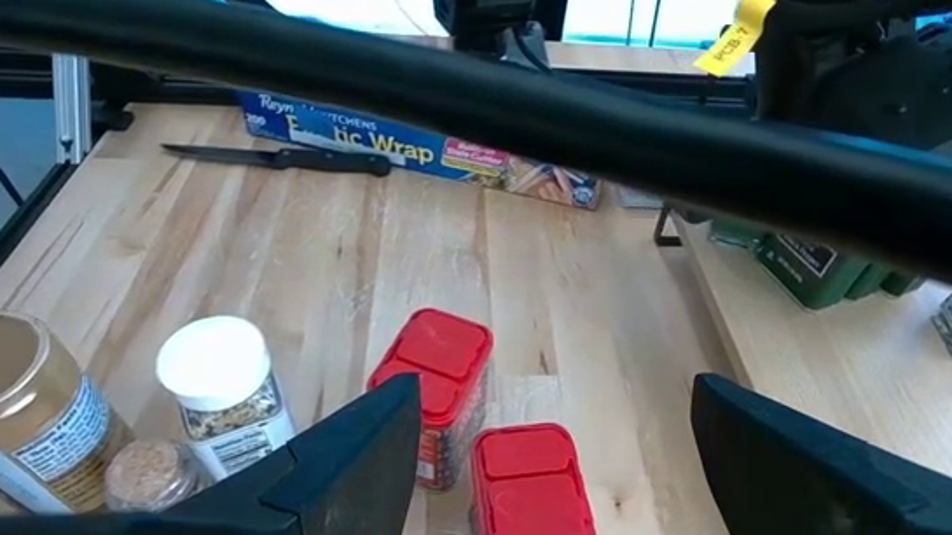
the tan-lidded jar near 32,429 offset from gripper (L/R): Left 21.1 centimetres.
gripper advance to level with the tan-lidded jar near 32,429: 10.7 centimetres.
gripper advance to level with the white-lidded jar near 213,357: 12.8 centimetres.
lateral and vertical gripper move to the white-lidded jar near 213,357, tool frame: Left 14.0 centimetres / down 5.5 centimetres.
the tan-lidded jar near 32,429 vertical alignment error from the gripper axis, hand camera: Down 7.9 centimetres.
